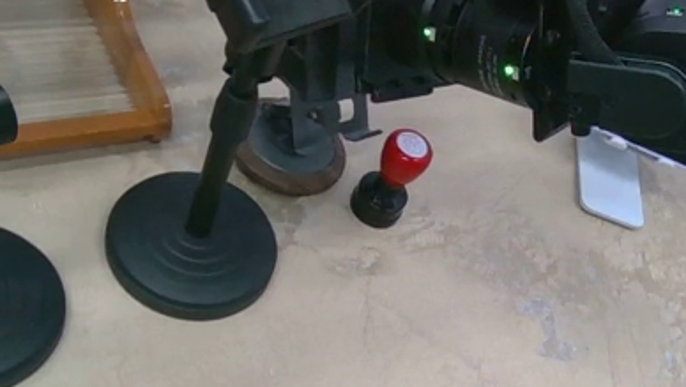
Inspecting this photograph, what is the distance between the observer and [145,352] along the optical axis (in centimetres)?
45.9

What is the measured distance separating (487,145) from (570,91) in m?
0.34

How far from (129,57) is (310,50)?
0.637ft

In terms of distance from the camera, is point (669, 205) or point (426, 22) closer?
point (426, 22)

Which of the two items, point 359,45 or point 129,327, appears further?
point 129,327

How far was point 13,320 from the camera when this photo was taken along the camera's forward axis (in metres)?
0.43

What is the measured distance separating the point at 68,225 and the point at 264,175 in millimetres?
141

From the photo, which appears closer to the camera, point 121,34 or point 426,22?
point 426,22

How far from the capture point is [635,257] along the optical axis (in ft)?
2.17

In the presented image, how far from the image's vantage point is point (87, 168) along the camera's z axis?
531 millimetres

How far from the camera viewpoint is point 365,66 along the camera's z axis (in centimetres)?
42.2

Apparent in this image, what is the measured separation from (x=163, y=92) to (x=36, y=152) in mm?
93

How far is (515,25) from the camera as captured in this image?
1.178 ft

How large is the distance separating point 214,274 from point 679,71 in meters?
0.30

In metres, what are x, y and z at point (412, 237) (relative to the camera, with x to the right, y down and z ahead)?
(0.055, 0.035, 0.589)

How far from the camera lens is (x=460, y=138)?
68.1cm

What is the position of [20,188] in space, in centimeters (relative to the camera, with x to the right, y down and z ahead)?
(-20.6, -0.2, 50.4)

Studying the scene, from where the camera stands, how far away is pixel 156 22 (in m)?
0.65

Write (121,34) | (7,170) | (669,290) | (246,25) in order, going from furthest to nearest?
(669,290)
(121,34)
(7,170)
(246,25)

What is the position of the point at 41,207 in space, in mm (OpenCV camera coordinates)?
(-192, 10, 500)

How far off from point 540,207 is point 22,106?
1.360ft

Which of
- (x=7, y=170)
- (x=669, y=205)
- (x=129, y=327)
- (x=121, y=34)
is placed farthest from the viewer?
(x=669, y=205)

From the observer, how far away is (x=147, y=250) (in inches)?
19.15
